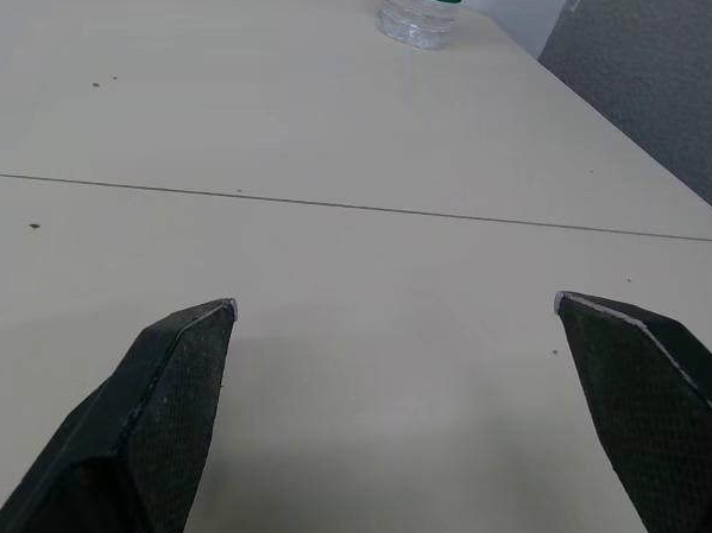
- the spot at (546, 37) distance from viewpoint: 24.4 inches
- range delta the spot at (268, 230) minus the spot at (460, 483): 2.4 inches
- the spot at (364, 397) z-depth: 5.2 inches
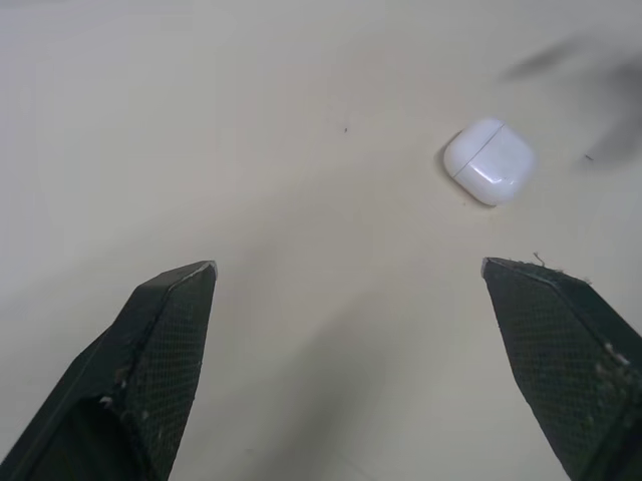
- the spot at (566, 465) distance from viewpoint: 2.7 inches
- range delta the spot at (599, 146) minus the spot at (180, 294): 7.4 inches
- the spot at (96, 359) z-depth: 2.4 inches
